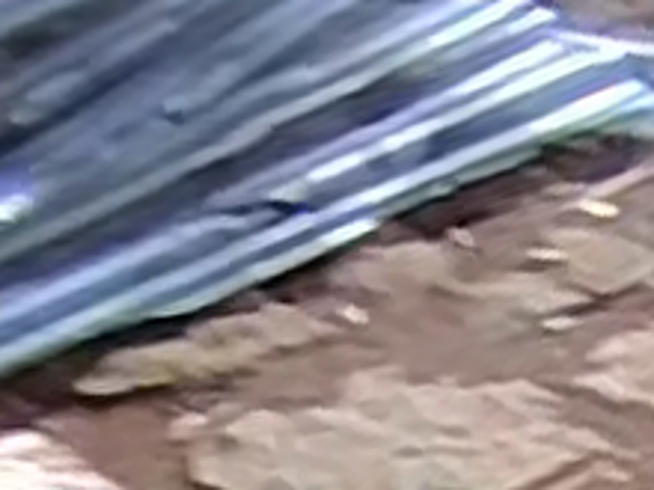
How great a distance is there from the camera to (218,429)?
1202 millimetres

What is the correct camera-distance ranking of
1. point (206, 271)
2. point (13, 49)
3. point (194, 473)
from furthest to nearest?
1. point (13, 49)
2. point (206, 271)
3. point (194, 473)

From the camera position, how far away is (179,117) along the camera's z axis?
1.495 metres

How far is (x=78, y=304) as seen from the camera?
1.303 m

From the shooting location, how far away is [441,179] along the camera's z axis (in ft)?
4.748

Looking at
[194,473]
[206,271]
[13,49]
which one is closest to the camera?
[194,473]

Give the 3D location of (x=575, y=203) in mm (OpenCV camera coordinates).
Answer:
(177, -29, 1446)

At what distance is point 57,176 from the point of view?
144.8 centimetres

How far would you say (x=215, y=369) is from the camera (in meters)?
1.263

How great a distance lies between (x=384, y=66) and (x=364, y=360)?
31.8 centimetres

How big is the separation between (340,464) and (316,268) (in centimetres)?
28.2

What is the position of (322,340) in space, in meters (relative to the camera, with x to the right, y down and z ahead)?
(-0.003, 0.062, 1.310)

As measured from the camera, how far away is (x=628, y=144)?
151.4 cm

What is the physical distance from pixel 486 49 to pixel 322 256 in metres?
0.279

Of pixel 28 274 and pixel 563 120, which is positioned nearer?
pixel 28 274

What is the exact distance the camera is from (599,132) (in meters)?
1.522

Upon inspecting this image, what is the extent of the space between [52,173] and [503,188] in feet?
1.077

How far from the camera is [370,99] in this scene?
1.499 meters

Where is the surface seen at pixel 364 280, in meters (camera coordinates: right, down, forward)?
(0.025, 0.024, 1.363)

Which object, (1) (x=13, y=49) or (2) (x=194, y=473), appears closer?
(2) (x=194, y=473)

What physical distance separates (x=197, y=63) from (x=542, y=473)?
0.536 metres

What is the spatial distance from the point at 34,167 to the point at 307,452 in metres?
0.420
